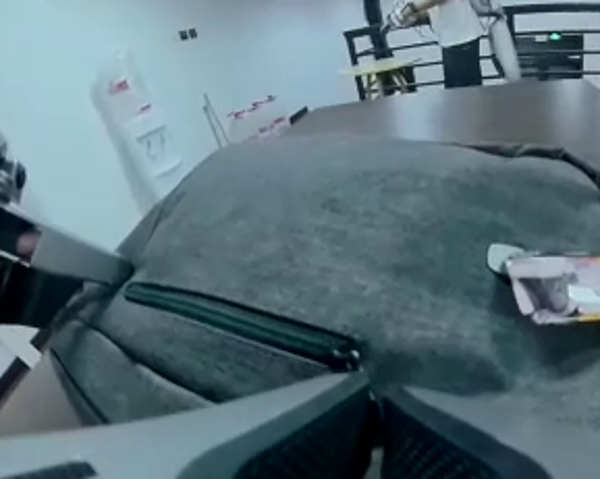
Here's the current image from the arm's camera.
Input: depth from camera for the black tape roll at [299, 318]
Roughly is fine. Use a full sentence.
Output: I don't see the black tape roll anywhere in the frame.
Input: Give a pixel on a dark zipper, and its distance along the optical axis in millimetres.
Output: [235, 318], 146 mm
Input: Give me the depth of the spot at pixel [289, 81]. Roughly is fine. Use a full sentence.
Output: From the viewpoint of this photo, the spot at pixel [289, 81] is 3601 mm away.
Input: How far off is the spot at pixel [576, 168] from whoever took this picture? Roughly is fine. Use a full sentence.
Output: From where the picture was taken, the spot at pixel [576, 168] is about 170 mm away.
